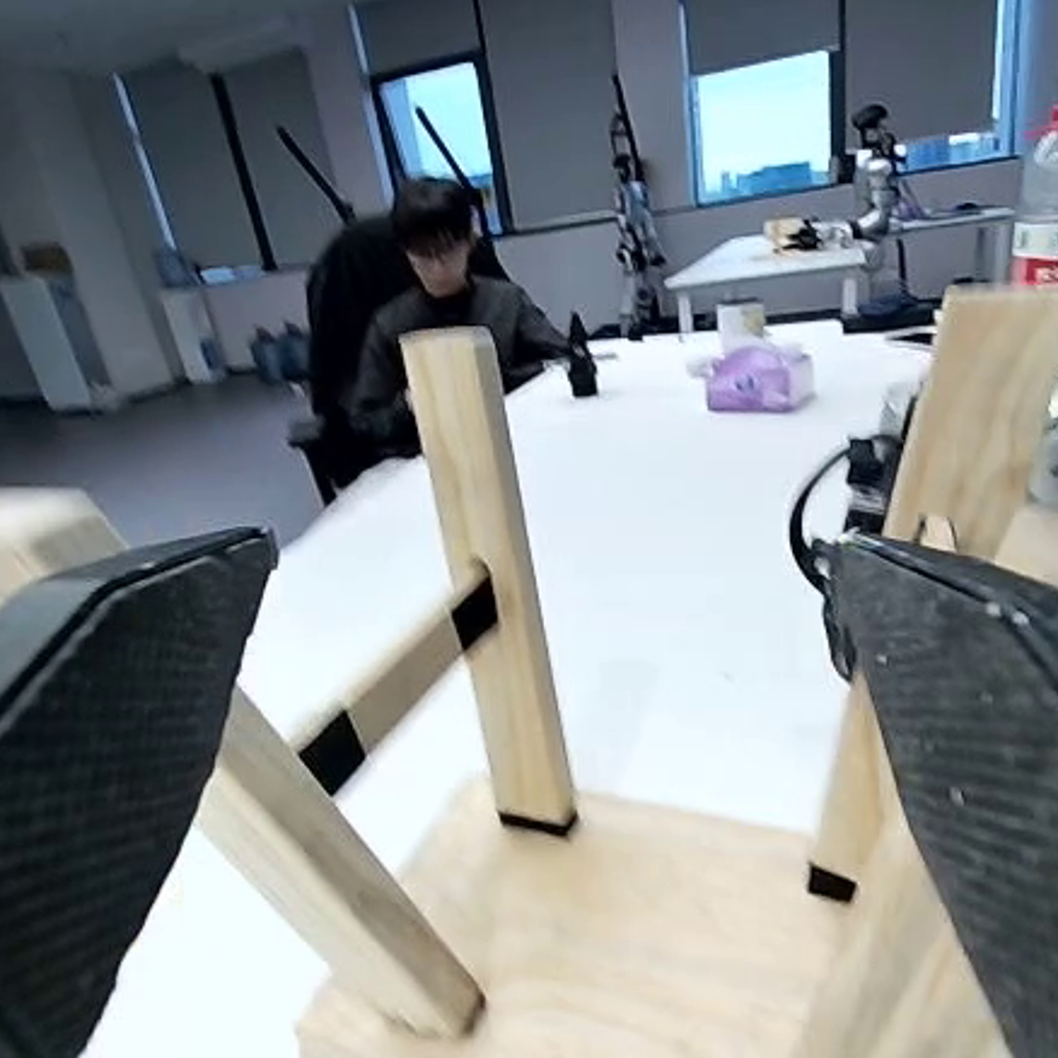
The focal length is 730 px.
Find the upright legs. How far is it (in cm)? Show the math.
Location: (506, 684)
Opposite edges: (445, 331), (533, 826)
Apparent span = sqrt((533 - 445)^2 + (826 - 331)^2) = 503 px
Real span ≈ 21.7 cm
Depth = focal length * real span / apparent span = 730 * 21.7 / 503 = 31.5 cm
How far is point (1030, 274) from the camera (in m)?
1.051
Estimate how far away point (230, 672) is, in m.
0.089
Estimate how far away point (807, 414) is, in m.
0.939
